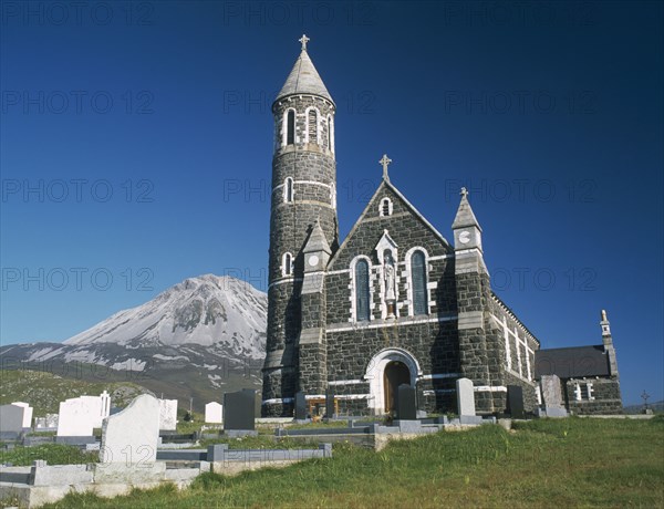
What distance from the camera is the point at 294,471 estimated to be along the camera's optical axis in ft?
44.3

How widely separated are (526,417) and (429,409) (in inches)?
177

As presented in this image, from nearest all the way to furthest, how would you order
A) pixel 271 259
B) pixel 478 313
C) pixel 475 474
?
pixel 475 474
pixel 478 313
pixel 271 259

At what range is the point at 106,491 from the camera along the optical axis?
11.1 metres

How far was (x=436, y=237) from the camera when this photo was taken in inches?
1140

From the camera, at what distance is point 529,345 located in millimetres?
46688

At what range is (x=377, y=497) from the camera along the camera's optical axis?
1076 cm

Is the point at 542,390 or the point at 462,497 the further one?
the point at 542,390

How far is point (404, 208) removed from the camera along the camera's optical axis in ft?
99.2

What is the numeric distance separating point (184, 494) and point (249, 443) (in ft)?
16.7

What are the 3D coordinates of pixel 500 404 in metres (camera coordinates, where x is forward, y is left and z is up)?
(25.33, -7.06, -6.27)

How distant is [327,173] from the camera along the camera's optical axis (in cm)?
3441

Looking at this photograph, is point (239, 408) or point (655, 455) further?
point (239, 408)

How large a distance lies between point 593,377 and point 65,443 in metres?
36.4

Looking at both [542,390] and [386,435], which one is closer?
[386,435]

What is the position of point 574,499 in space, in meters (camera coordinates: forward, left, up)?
(10.55, -4.23, -4.27)

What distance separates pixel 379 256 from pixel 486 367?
7.61 m

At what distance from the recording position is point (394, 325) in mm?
28516

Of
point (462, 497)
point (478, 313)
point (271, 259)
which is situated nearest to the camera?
point (462, 497)

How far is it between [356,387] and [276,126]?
1600 centimetres

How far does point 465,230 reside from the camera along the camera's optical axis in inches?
1094

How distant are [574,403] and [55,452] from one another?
122 ft

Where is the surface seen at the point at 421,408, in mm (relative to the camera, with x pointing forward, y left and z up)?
(26859, -3953, -6850)
